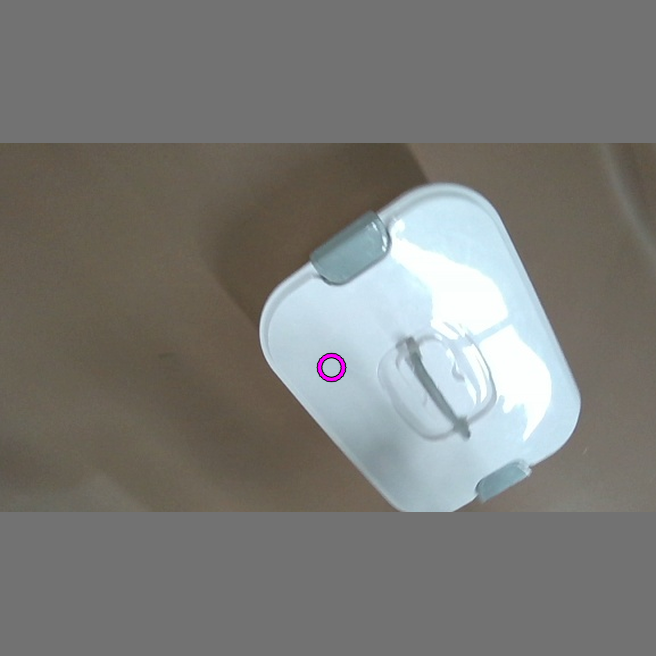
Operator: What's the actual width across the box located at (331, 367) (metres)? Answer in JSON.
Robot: {"result_m": 0.239}
